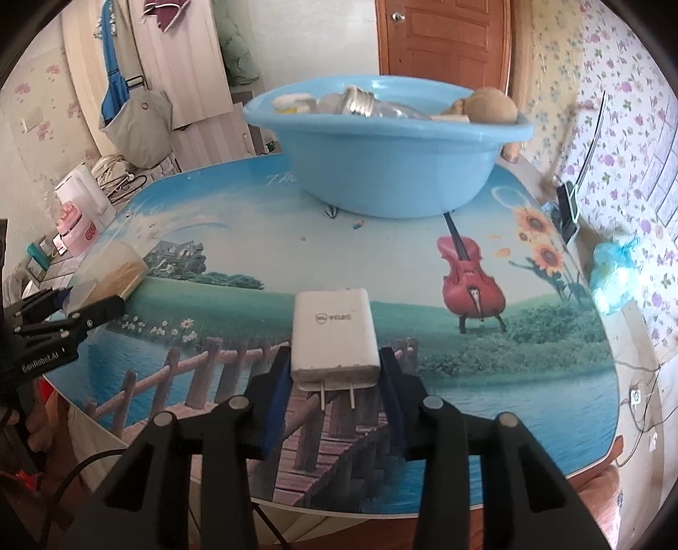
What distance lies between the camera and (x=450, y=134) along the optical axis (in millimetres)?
100

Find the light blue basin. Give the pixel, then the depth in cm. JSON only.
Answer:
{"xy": [390, 169], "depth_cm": 14.1}

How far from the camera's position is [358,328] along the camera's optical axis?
0.375ft

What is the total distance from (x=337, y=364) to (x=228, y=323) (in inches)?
3.25

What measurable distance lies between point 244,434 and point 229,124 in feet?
3.62

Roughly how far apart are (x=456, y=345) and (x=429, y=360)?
0.02 metres

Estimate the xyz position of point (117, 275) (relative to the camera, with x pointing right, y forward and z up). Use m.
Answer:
(-0.185, 0.164, 0.009)

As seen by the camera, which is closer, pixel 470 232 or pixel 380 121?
pixel 380 121

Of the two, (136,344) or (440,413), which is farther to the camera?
(136,344)

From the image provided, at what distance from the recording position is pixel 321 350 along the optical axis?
0.11 m

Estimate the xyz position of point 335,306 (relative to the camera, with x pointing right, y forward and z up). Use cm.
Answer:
(0.0, 12.3, -1.0)

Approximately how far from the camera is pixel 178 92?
23.67 inches

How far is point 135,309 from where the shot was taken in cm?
16.5

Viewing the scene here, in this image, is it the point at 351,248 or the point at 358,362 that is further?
the point at 351,248

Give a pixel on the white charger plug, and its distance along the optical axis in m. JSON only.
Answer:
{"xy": [334, 338], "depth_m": 0.112}

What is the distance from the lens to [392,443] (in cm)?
10.2

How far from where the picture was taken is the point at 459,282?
0.510 feet

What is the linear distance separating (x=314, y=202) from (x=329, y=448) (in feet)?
0.63

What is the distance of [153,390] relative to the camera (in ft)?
0.40
